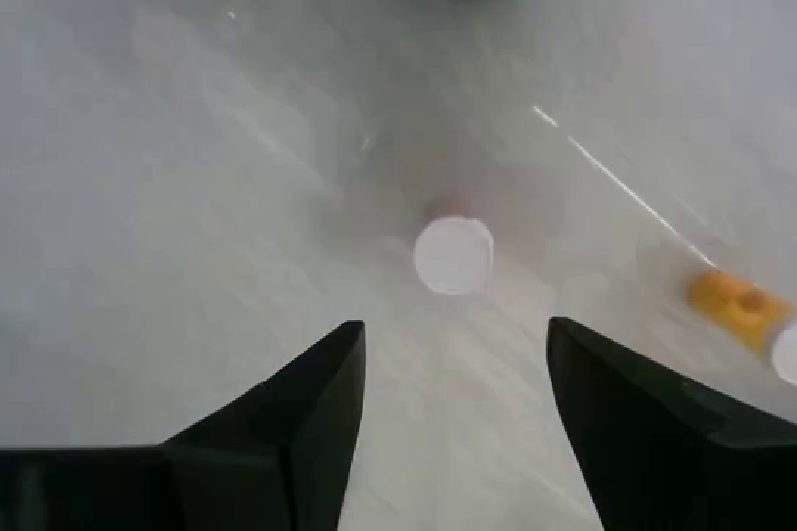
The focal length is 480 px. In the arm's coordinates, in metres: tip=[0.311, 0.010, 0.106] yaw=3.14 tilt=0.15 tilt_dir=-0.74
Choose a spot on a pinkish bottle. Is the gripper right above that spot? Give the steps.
Pinkish bottle: pixel (453, 254)
Going straight down, the gripper lands at: (470, 281)
Gap right in the image: about -0.006 m
Gap up in the image: about 0.008 m
Image right, in the arm's axes = (cos(yaw), sin(yaw)) = (cos(3.14), sin(3.14)) = (-1.000, 0.002)
Image up, in the arm's axes = (-sin(yaw), cos(yaw)) = (-0.002, -1.000)
Move = gap right * image right + gap up * image up = -0.006 * (-1.000, 0.002) + 0.008 * (-0.002, -1.000) = (0.006, -0.008) m
Goal = tip + move = (0.311, 0.010) + (0.006, -0.008) = (0.317, 0.002) m
Length of the move = sqrt(0.006^2 + (-0.008)^2) = 0.010 m
Lined up (within 0.02 m)? 0.010 < 0.02, so yes
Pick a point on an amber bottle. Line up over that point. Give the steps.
Amber bottle: pixel (774, 331)
Going straight down, the gripper lands at: (470, 281)
Gap right in the image: about 0.104 m
Gap up in the image: about -0.019 m
Image right, in the arm's axes = (cos(yaw), sin(yaw)) = (cos(3.14), sin(3.14)) = (-1.000, 0.002)
Image up, in the arm's axes = (-sin(yaw), cos(yaw)) = (-0.002, -1.000)
Move = gap right * image right + gap up * image up = 0.104 * (-1.000, 0.002) + (-0.019) * (-0.002, -1.000) = (-0.104, 0.019) m
Goal = tip + move = (0.311, 0.010) + (-0.104, 0.019) = (0.207, 0.029) m
Length of the move = sqrt((-0.104)^2 + 0.019^2) = 0.106 m
Lined up already (within 0.02 m)? 0.106 >= 0.02, so no
